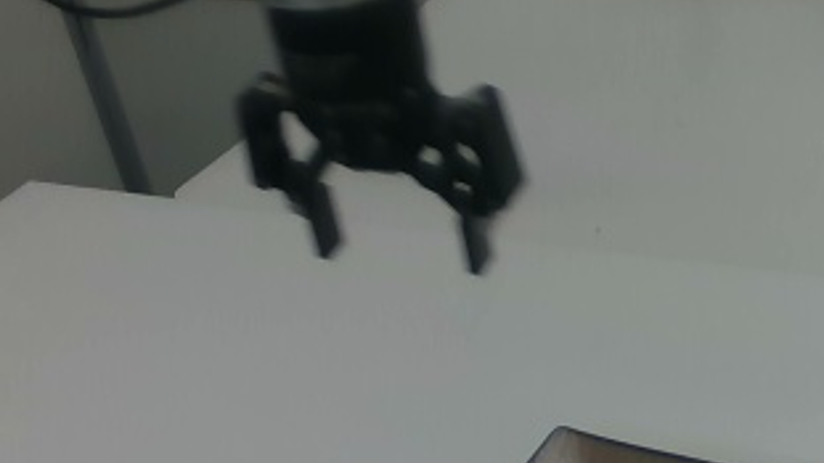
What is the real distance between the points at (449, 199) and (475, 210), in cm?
1.5
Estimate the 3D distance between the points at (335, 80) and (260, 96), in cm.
8.0
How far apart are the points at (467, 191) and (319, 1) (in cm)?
13.2
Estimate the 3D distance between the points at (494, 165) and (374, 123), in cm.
6.6
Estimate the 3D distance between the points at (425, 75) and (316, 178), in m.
0.090
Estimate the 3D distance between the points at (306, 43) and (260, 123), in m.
0.088
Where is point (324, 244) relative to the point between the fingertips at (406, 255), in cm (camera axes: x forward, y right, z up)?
0.4, -4.5, 0.6
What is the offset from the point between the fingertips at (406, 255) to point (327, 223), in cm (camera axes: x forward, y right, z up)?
0.4, -4.4, 1.8
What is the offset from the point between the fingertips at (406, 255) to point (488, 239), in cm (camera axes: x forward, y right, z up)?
-3.7, 4.6, 0.7
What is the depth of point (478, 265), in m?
0.851
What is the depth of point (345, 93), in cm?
77.7
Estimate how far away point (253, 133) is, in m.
0.848
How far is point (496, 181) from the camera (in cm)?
80.7
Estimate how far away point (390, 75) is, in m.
0.779
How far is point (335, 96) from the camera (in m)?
0.779
